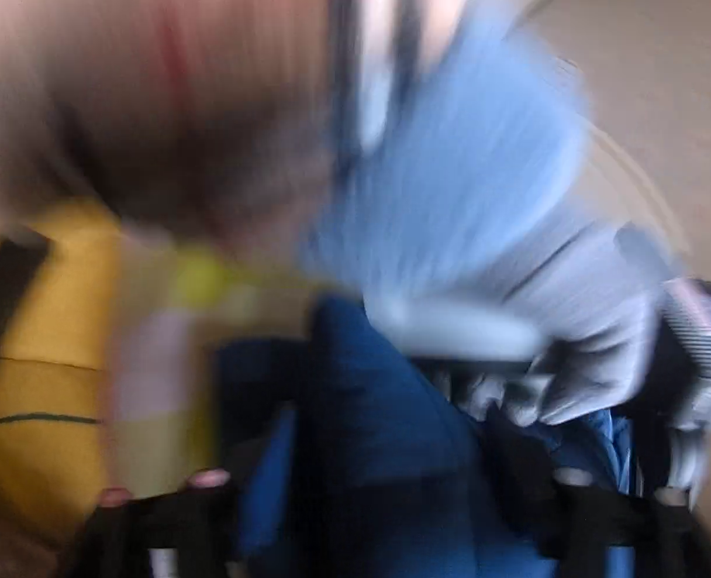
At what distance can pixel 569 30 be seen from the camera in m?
1.339

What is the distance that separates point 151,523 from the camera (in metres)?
0.057

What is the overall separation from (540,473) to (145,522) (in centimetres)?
9.3

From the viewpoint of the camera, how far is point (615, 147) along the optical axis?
1096 mm

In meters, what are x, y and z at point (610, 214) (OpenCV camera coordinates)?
(0.944, -0.301, 1.091)

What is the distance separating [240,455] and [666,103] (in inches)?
71.10

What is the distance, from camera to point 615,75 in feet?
3.714

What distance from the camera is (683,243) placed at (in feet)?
2.856

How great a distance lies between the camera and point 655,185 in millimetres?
978

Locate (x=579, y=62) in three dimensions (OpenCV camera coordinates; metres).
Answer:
(1.068, -1.171, 1.282)

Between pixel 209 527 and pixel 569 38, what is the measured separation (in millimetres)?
2235

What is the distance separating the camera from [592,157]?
1167 mm

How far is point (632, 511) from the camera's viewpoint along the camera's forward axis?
50 mm

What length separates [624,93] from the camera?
109.5cm

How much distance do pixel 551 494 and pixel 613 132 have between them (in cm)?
165.2

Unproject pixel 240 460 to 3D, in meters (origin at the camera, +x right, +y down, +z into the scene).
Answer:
(-0.031, 0.044, 0.084)
